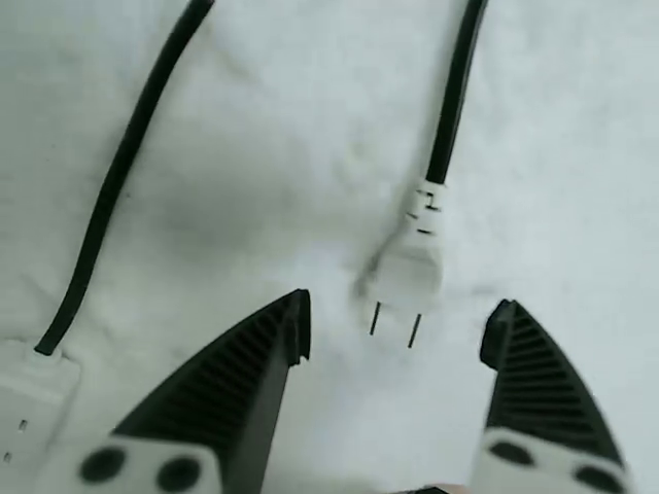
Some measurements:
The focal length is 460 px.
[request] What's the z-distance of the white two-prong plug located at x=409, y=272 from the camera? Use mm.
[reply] Approximately 139 mm.
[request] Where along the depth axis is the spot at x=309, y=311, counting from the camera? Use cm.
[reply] Approximately 13.0 cm.
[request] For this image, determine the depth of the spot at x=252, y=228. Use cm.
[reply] Approximately 13.3 cm.
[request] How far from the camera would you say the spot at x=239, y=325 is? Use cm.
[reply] Approximately 11.3 cm.
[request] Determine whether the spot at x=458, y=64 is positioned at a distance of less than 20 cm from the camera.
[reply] Yes.
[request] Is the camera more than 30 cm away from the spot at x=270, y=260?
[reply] No.
